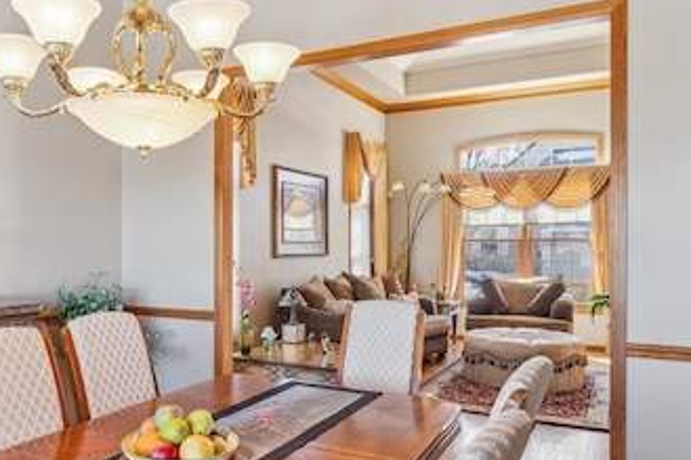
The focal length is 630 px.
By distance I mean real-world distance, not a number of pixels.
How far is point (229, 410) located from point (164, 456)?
68cm

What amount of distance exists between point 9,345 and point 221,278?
1.96 meters

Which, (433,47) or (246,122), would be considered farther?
(246,122)

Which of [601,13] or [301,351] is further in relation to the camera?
[301,351]

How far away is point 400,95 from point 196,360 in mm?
5792

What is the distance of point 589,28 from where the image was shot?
23.6 feet

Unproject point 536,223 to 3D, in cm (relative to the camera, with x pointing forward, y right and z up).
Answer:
(885, 242, 7)

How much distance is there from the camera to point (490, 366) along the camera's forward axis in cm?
586

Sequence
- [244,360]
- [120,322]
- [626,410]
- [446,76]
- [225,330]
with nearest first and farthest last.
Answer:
[120,322], [626,410], [225,330], [244,360], [446,76]

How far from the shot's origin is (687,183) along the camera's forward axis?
117 inches

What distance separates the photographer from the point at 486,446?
1085mm

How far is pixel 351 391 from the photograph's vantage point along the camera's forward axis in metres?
2.51

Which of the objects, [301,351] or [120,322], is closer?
[120,322]

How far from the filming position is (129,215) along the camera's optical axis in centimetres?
411

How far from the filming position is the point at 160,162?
405cm

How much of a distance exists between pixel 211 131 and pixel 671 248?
99.0 inches

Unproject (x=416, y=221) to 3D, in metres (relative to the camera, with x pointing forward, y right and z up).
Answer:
(9.52, 0.97, 0.11)

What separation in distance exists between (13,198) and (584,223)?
23.8ft

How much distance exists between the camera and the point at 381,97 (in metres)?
8.95

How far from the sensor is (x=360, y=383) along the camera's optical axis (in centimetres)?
289

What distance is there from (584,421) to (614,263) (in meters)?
2.36

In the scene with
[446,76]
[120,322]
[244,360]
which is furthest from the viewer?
[446,76]

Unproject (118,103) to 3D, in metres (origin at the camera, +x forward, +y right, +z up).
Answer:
(1.79, -0.68, 0.37)
